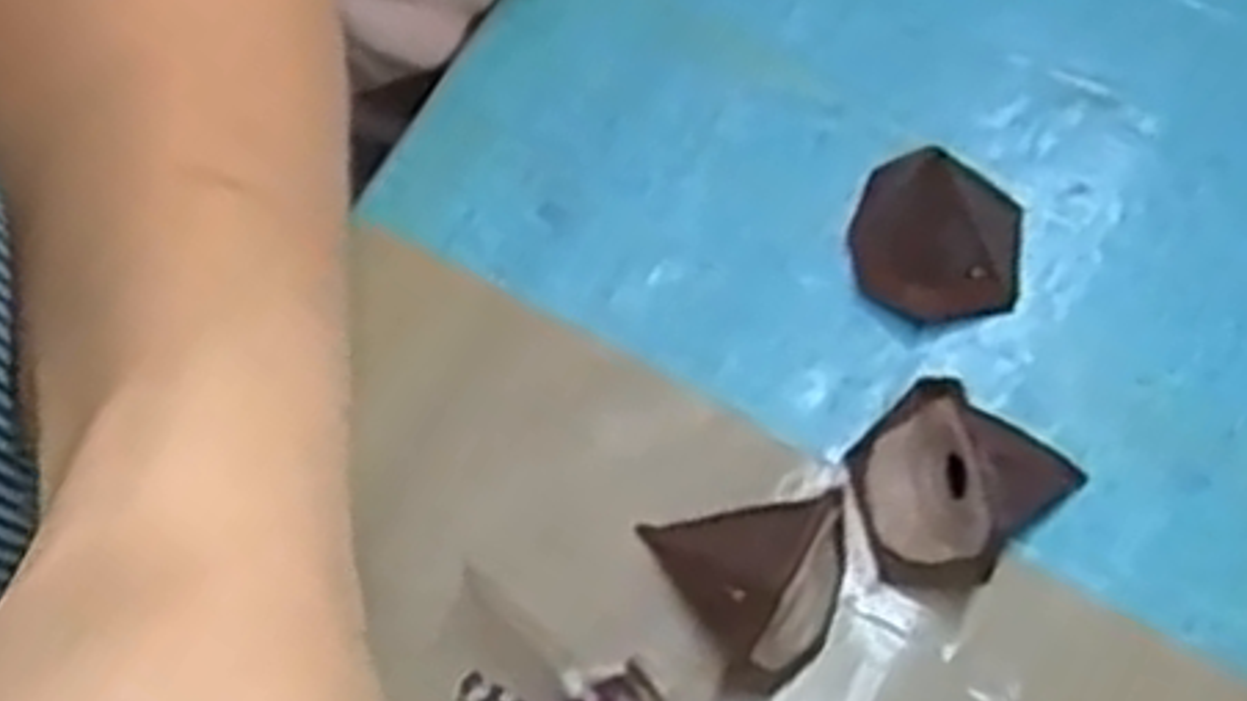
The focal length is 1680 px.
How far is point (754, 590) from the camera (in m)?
0.515
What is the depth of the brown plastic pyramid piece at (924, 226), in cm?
59.6
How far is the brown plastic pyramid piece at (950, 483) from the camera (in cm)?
55.1
